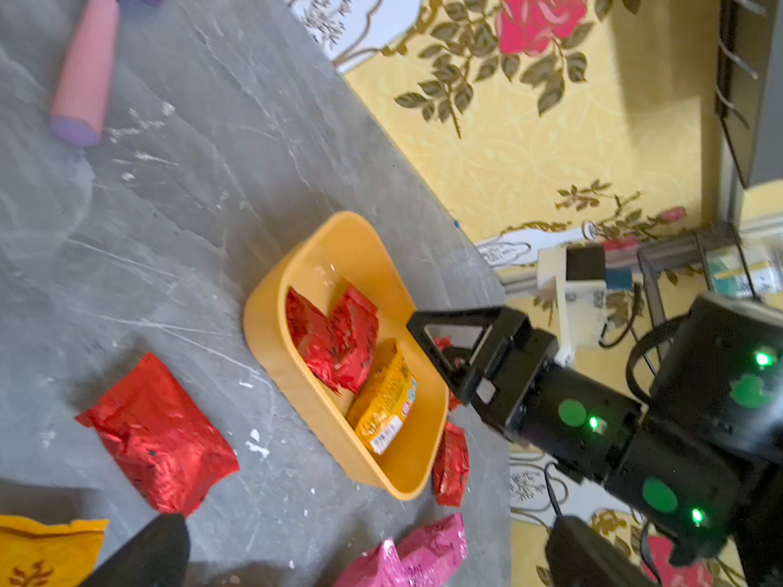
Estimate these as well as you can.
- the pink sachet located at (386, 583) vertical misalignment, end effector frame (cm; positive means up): -27.1
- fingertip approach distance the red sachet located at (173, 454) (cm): 11.0
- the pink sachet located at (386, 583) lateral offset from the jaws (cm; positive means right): 2.4
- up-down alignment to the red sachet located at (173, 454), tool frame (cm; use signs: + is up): -8.4
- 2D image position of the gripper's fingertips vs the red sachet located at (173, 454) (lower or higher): lower
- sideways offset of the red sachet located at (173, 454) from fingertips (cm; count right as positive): -11.3
